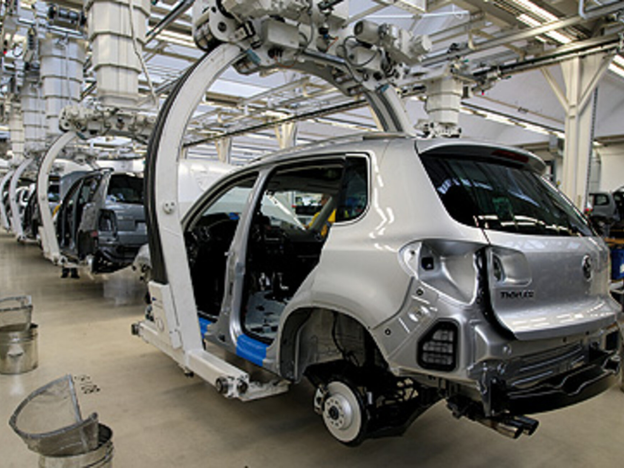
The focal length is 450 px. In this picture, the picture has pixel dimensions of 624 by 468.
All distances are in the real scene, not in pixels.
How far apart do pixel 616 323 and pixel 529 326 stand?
0.82 meters

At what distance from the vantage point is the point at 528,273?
1762 millimetres

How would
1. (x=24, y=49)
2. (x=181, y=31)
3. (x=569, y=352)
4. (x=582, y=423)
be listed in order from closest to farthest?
(x=569, y=352)
(x=582, y=423)
(x=181, y=31)
(x=24, y=49)

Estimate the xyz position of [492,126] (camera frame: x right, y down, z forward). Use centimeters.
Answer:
(855, -511, 2148)

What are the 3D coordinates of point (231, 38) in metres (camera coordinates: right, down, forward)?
(-0.49, -1.19, 2.75)

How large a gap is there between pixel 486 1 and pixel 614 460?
5690 mm

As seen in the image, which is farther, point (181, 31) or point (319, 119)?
point (319, 119)

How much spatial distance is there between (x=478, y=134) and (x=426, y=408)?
2075 centimetres

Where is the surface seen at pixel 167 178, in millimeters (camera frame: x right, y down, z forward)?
(-862, -331, 2677)

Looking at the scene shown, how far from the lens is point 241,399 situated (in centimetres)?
242

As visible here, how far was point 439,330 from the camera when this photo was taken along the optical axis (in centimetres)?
165

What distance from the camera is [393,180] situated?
1.94 meters

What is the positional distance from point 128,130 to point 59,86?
14.2 feet

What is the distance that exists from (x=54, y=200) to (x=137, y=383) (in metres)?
10.9

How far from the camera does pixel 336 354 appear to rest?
2349 mm

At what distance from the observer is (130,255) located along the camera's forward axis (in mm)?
5910

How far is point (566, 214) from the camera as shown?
7.23ft

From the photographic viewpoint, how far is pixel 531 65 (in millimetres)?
7839

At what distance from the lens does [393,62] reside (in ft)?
12.1

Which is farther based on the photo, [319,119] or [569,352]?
[319,119]

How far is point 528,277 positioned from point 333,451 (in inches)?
54.2

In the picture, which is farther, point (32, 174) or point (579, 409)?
point (32, 174)

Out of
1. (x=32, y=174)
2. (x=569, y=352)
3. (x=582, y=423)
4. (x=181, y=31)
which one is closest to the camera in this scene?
(x=569, y=352)
